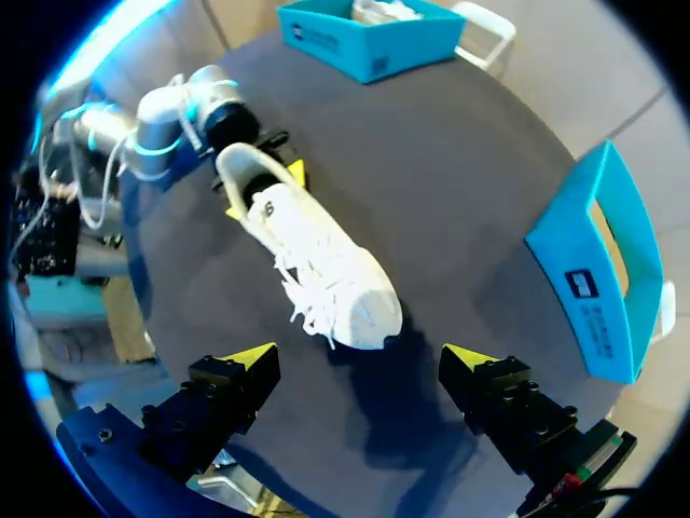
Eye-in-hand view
How far off is the shoe at [322, 266] from the point at [311, 308]?
A) 8.5 in B) 3.9 in C) 1.8 in D) 18.5 in
Answer: C
How far off is the point at [471, 91] from the point at [453, 160]?
A) 4.6 in B) 9.1 in
Answer: B
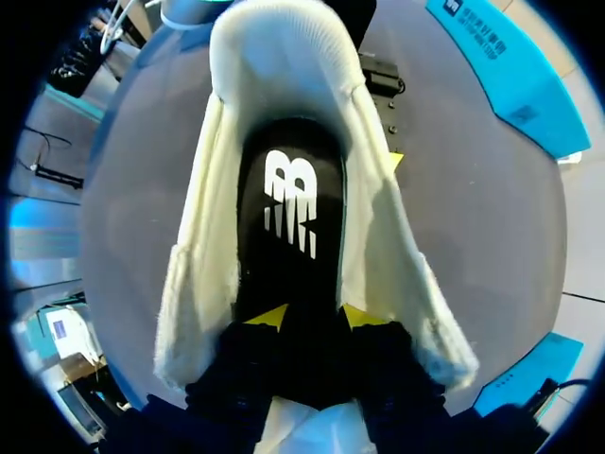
How far off is the black insole at [289, 218] from the point at [275, 188], in inches?
Answer: 0.7 in
How far off is the point at [482, 187] from the point at [230, 115]?
A) 9.0 in B) 16.8 in
Answer: A
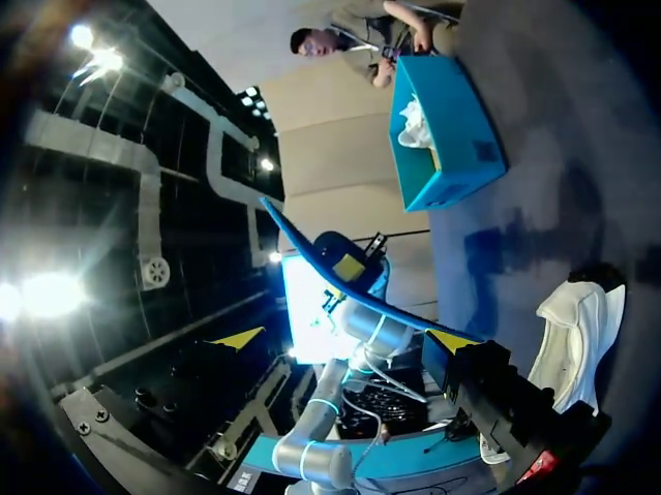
How far off is the point at [302, 142] from the point at [422, 216]?
A) 28.8 in B) 61.7 in C) 13.4 in D) 132.2 in
Answer: B
How far off is the point at [198, 205] from the point at [480, 144]?
A) 179.0 in B) 332.8 in C) 618.8 in
Answer: A
